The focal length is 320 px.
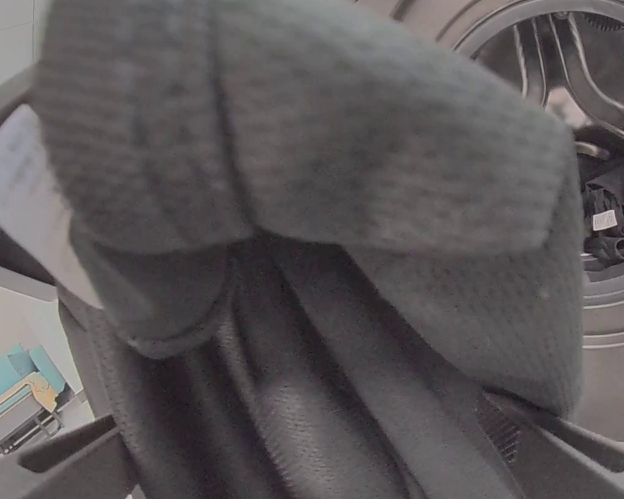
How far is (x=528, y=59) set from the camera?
414mm

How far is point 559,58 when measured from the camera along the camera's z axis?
379mm

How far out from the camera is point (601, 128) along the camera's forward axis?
0.391 meters

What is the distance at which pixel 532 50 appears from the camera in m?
0.403

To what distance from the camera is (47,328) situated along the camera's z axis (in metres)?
2.483

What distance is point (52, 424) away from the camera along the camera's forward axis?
189.5cm

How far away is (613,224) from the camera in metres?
0.303

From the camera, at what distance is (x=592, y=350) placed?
0.307m

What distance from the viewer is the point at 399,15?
27.7 centimetres
